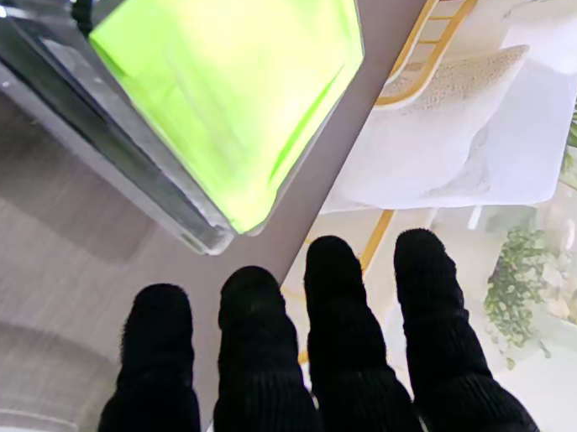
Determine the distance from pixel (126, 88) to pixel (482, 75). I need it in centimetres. Approx. 38 cm.
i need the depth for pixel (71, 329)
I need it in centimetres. Approx. 23 cm.
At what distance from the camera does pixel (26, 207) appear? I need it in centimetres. Approx. 18 cm.
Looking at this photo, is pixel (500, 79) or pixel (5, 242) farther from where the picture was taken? Pixel (500, 79).
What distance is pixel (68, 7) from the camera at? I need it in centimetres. Approx. 11 cm.
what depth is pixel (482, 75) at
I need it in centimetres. Approx. 42 cm.
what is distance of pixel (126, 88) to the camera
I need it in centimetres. Approx. 13 cm.
